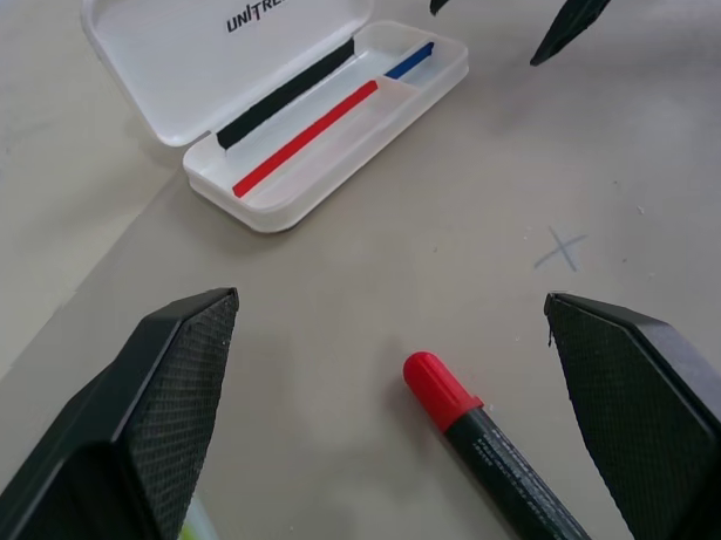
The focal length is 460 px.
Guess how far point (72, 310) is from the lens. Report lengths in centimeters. Approximately 23.1 centimeters
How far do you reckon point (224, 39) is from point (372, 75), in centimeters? Approximately 9.6 centimeters
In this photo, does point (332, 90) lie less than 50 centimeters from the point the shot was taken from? Yes
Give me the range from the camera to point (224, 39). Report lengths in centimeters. Approximately 23.7 centimeters
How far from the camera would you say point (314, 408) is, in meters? Approximately 0.179 meters
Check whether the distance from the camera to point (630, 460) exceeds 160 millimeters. No
